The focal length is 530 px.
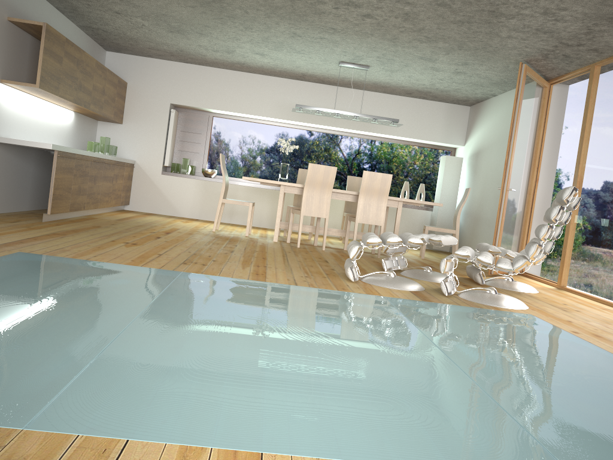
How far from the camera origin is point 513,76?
663cm

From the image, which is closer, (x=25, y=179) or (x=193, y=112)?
(x=25, y=179)

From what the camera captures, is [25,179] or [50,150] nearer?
[50,150]

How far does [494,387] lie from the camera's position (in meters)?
2.10

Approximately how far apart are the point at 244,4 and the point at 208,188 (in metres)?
3.79

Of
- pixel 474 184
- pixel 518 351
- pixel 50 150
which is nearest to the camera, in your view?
pixel 518 351

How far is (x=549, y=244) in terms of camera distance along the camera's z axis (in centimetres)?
503

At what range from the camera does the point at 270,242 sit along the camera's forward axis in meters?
6.52

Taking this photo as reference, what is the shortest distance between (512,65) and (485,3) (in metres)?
1.90

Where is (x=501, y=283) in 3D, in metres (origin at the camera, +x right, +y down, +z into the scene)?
(1.92, 0.68, 5.20)

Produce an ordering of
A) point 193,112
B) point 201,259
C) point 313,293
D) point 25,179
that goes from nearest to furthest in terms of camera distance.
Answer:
point 313,293
point 201,259
point 25,179
point 193,112

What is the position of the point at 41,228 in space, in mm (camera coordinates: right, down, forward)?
(-2468, 134, 4944)

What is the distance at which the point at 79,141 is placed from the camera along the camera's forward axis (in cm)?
775

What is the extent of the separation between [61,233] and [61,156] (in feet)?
3.48

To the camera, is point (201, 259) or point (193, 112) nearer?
point (201, 259)

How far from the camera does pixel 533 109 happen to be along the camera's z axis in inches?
249

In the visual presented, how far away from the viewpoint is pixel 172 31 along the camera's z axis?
6694mm

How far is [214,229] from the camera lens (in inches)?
272

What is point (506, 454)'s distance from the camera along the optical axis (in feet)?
4.96

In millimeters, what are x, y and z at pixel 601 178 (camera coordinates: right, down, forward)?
(2963, -360, 5322)

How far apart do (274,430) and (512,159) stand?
17.3ft

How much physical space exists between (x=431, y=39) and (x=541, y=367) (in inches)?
160

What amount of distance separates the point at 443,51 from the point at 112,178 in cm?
468
